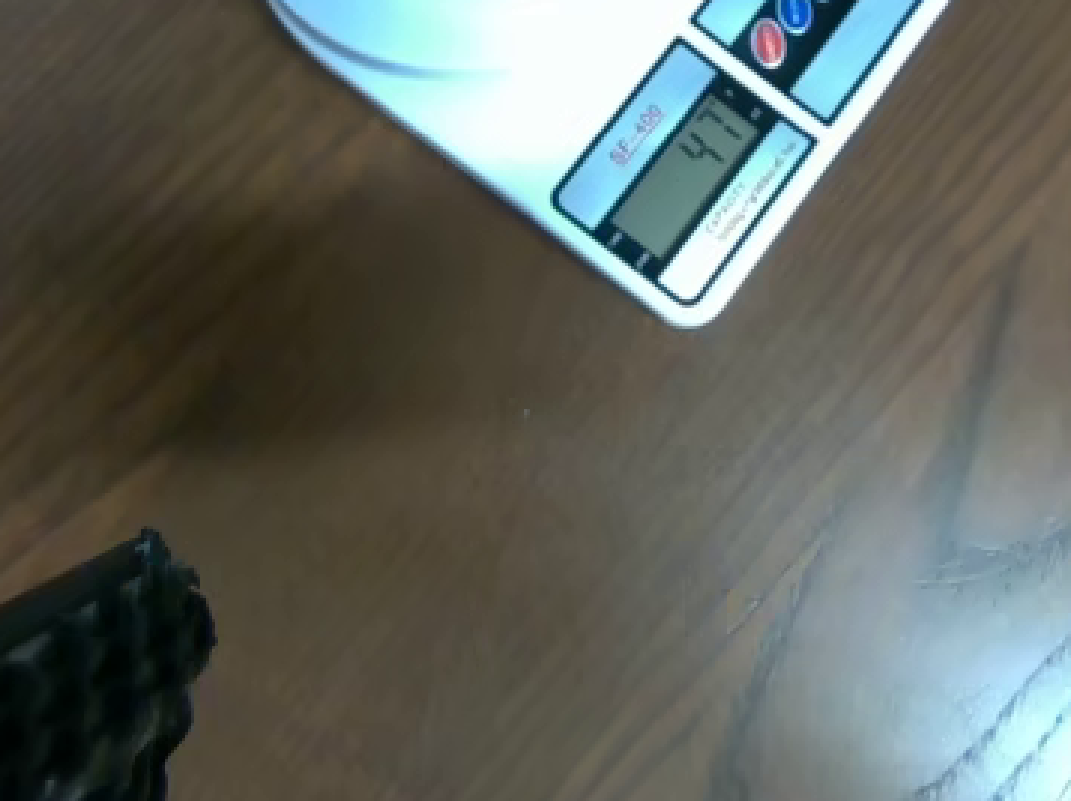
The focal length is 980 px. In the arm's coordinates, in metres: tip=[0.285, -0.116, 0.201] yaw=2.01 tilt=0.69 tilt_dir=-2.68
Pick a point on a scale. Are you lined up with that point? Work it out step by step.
Scale: pixel (644, 85)
Spot straight below the gripper: (668, 532)
Error right in the picture ≈ -0.007 m
Error up in the picture ≈ 0.136 m
Picture right, in the arm's axes = (cos(yaw), sin(yaw)) = (cos(2.01), sin(2.01)) = (-0.425, 0.905)
Picture up, in the arm's axes = (-sin(yaw), cos(yaw)) = (-0.905, -0.425)
Move = error right · picture right + error up · picture up = -0.007 · (-0.425, 0.905) + 0.136 · (-0.905, -0.425) = (-0.120, -0.064) m
Goal = tip + move = (0.285, -0.116) + (-0.120, -0.064) = (0.165, -0.180) m
Distance to move = √((-0.120)² + (-0.064)²) = 0.136 m
Lined up (within 0.02 m)? 0.136 ≥ 0.02, so no
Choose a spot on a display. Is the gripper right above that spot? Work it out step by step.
Display: pixel (710, 141)
Spot straight below the gripper: (668, 532)
Error right in the picture ≈ 0.013 m
Error up in the picture ≈ 0.119 m
Picture right, in the arm's axes = (cos(yaw), sin(yaw)) = (cos(2.01), sin(2.01)) = (-0.425, 0.905)
Picture up, in the arm's axes = (-sin(yaw), cos(yaw)) = (-0.905, -0.425)
Move = error right · picture right + error up · picture up = 0.013 · (-0.425, 0.905) + 0.119 · (-0.905, -0.425) = (-0.113, -0.039) m
Goal = tip + move = (0.285, -0.116) + (-0.113, -0.039) = (0.172, -0.155) m
Distance to move = √((-0.113)² + (-0.039)²) = 0.120 m
Lined up (within 0.02 m)? 0.120 ≥ 0.02, so no
